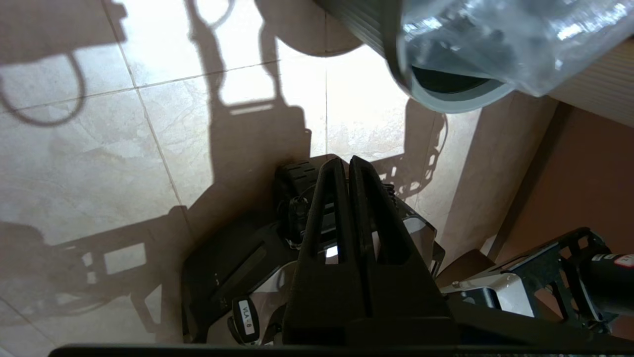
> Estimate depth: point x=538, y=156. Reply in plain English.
Roughly 114.5 centimetres.
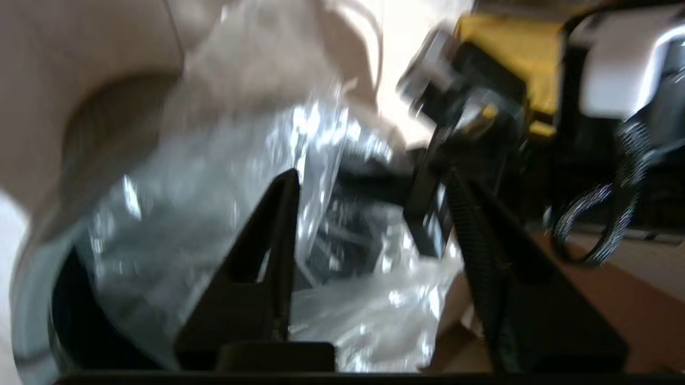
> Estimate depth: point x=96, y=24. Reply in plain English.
Roughly 35.5 centimetres.
